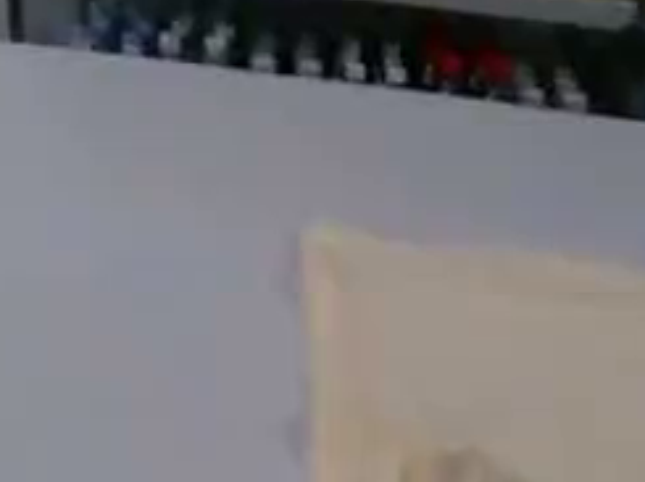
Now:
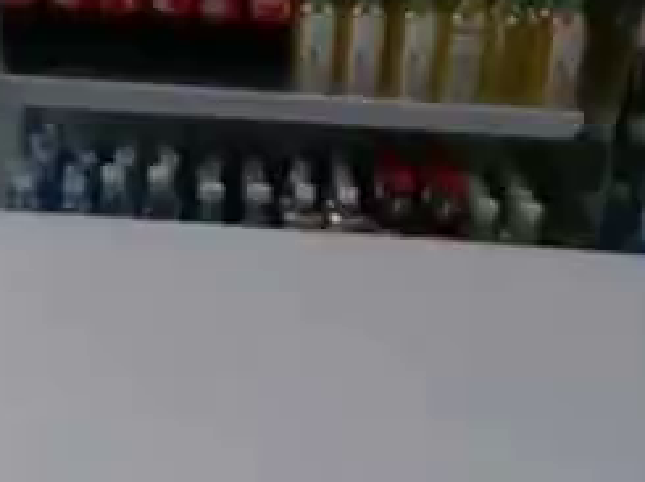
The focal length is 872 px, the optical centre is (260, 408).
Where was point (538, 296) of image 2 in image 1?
[571, 155]
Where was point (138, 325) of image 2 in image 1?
[217, 154]
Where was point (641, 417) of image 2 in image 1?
out of view
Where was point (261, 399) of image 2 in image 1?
[325, 216]
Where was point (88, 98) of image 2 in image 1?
out of view
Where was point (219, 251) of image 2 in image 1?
[286, 100]
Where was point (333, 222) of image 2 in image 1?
hidden
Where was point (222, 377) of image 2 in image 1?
[291, 199]
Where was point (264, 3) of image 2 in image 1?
out of view
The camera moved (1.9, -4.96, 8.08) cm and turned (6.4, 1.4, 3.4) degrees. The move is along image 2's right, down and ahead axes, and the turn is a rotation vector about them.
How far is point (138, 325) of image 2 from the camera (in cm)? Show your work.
In image 1: (217, 154)
Lens distortion: small
Corrected for the turn = (217, 154) rotated by (-6.4, -1.4, -3.4) degrees = (185, 260)
Parallax in y = 260 - 325 = -65 px
Pixels from centre = 260 - 408 = -148 px
Depth = (focal length * move down - pixels from centre * move ahead) / parallax = (872 * (-4.96) - (-148) * 8.08) / (-65) = (-4325.12 - (-1195.84)) / (-65) = -3129.28 / (-65) = 48.1 cm
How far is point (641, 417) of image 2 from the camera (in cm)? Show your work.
In image 1: out of view, so can't triangulate
Depth by eye ≈ 42.7 cm
